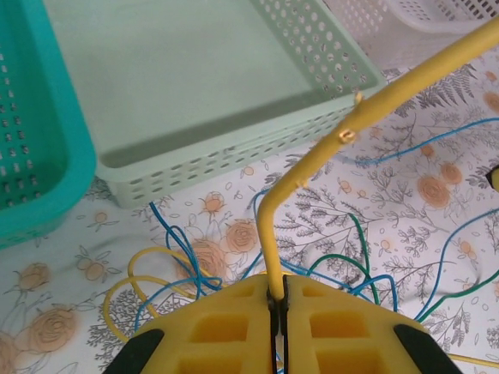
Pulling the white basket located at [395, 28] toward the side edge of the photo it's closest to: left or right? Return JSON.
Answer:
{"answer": "right"}
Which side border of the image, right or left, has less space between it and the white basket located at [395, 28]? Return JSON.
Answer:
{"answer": "right"}
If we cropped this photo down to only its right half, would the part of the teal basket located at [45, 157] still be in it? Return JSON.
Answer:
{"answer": "no"}
